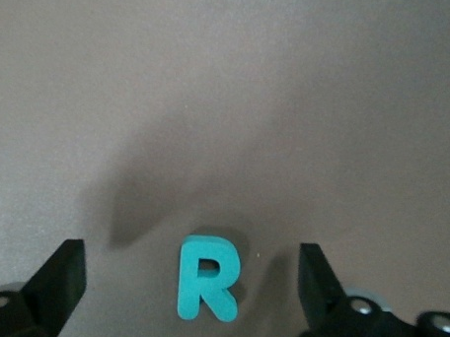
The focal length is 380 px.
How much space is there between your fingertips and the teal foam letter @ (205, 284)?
10 millimetres
